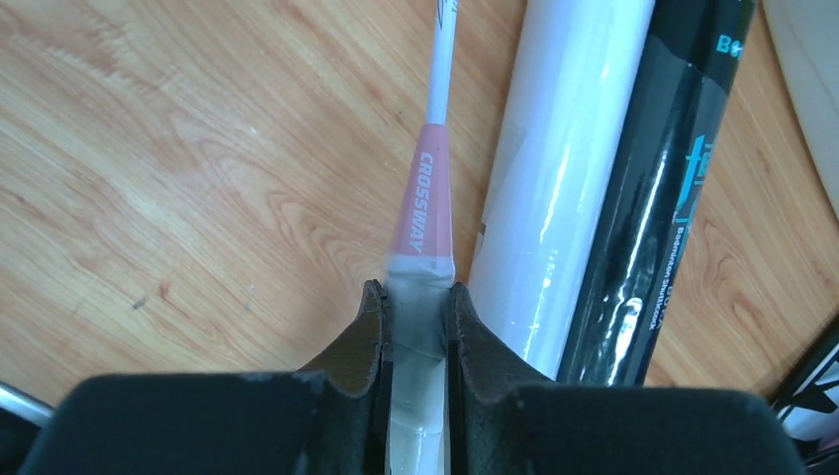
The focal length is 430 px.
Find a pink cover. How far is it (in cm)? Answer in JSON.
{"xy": [423, 225], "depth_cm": 13.6}
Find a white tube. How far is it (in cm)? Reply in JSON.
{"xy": [581, 44], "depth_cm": 20.7}
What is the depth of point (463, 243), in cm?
28.0
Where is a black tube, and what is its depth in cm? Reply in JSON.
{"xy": [695, 44], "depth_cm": 22.3}
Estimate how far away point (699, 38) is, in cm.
22.2
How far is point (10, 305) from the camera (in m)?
0.22
